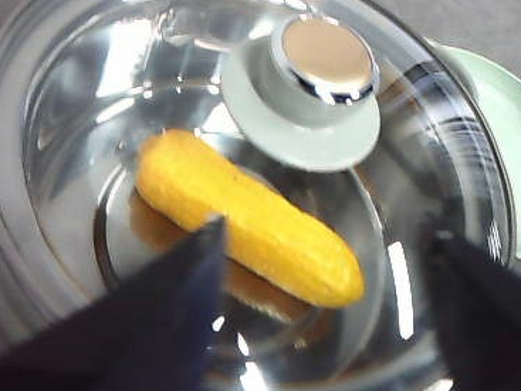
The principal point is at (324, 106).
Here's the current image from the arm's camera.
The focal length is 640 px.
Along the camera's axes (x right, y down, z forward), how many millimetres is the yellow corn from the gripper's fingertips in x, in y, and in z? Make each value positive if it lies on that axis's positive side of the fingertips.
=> (-37, 26, 177)
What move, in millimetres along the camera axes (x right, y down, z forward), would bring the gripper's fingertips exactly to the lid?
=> (-21, -20, 120)
